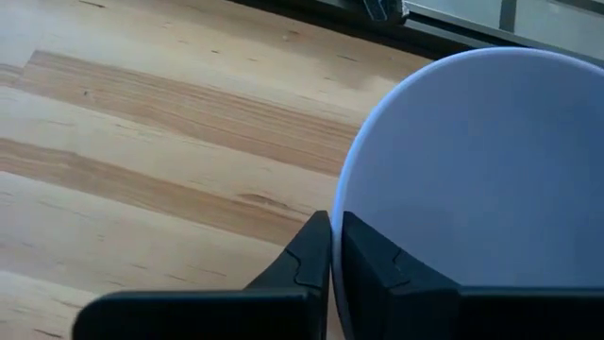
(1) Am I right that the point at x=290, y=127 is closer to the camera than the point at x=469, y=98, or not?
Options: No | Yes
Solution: No
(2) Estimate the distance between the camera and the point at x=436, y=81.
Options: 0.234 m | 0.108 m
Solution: 0.108 m
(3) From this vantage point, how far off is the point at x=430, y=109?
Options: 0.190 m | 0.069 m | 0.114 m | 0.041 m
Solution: 0.114 m
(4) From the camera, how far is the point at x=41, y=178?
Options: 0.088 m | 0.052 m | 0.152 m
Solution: 0.152 m
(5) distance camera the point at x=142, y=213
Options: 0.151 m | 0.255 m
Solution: 0.151 m
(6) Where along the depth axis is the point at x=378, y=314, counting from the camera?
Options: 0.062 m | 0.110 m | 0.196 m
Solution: 0.062 m
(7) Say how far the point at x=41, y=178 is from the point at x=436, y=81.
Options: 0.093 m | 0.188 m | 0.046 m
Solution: 0.188 m
